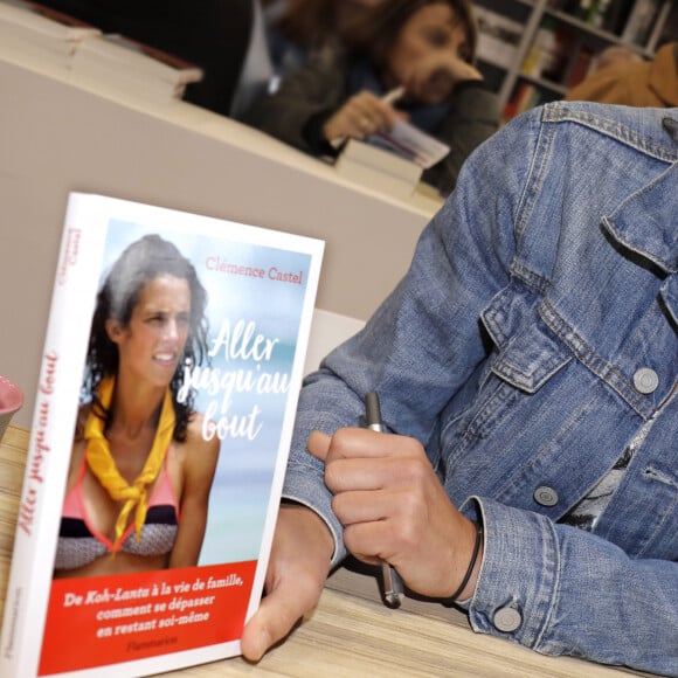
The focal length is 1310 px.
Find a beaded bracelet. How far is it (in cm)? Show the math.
Pixel: (470, 564)
Opposite edges: (454, 601), (482, 526)
Size in the image = √((482 − 454)² + (601 − 526)²) = 80 px
Real size ≈ 5.1 cm
Depth = focal length × real size ÷ size in the image = 1310 × 5.1 ÷ 80 = 83.5 cm
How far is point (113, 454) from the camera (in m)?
0.614
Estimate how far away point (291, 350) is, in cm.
66.3
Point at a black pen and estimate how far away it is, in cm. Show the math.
Pixel: (386, 569)
Opposite edges: (372, 392), (395, 607)
Size in the image = √((395 − 372)² + (607 − 392)²) = 216 px
Real size ≈ 13.0 cm
Depth = focal length × real size ÷ size in the image = 1310 × 13.0 ÷ 216 = 78.8 cm
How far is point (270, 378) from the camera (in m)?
0.661
